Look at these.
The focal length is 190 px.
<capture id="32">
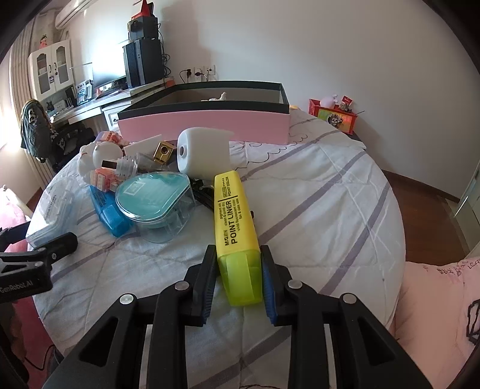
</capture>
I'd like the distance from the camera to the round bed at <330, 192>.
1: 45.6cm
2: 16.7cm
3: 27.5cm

2

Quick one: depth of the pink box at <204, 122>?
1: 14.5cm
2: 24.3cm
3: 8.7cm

2

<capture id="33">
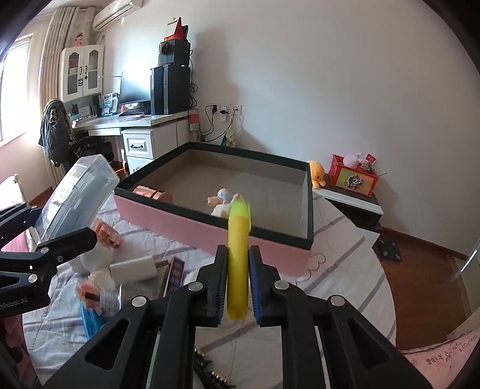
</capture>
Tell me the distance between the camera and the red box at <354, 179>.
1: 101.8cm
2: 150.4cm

1

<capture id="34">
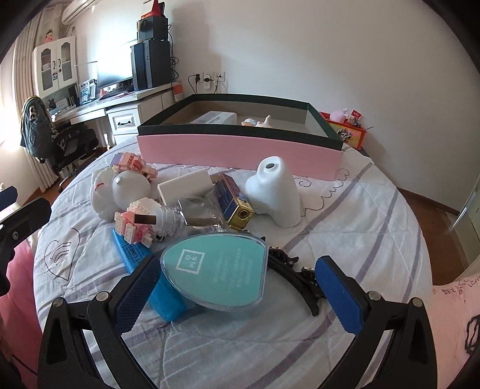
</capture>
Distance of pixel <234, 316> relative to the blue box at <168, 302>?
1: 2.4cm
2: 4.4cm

2

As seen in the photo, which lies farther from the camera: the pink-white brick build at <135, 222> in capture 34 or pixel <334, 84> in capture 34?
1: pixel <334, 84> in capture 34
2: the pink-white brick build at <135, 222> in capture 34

1

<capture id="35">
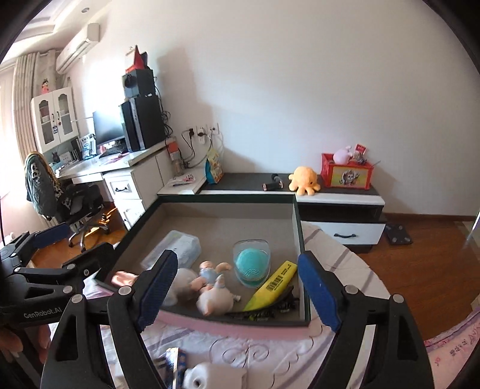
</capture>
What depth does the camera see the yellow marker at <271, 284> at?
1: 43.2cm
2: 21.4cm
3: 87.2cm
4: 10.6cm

2

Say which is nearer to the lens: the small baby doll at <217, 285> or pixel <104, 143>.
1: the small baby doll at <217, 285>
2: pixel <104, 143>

1

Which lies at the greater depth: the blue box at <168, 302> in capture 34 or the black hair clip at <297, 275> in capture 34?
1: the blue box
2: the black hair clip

2

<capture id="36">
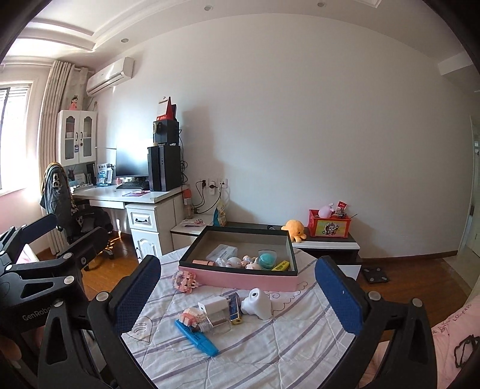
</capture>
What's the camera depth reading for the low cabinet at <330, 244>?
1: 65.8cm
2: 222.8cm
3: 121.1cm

3

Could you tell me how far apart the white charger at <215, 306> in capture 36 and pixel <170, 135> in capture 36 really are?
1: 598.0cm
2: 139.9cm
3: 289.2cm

2

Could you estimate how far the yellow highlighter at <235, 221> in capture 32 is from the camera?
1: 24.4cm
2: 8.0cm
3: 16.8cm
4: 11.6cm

4

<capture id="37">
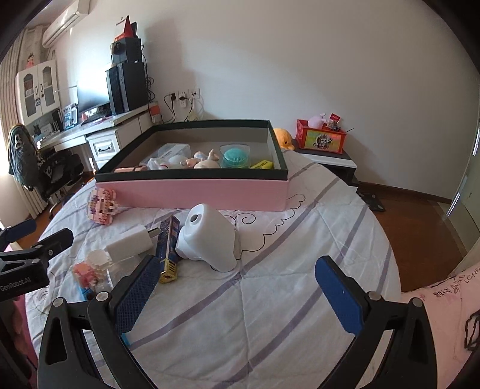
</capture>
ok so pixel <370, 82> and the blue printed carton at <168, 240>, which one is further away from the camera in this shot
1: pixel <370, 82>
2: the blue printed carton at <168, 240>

1

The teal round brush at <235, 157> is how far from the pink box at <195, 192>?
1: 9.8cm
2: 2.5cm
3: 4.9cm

1

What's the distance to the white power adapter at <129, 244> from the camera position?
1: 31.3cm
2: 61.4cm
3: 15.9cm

3

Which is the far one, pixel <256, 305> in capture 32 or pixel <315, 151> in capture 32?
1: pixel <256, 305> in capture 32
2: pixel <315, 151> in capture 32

2

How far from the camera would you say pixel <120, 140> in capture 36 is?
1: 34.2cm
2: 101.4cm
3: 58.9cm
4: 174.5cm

4

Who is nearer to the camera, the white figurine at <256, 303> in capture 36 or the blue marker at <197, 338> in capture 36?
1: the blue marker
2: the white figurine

1

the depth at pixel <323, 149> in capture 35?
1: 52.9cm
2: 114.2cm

2

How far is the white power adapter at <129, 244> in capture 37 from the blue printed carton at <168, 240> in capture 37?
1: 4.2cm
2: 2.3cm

1

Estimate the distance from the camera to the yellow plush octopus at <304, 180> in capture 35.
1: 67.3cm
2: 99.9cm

2

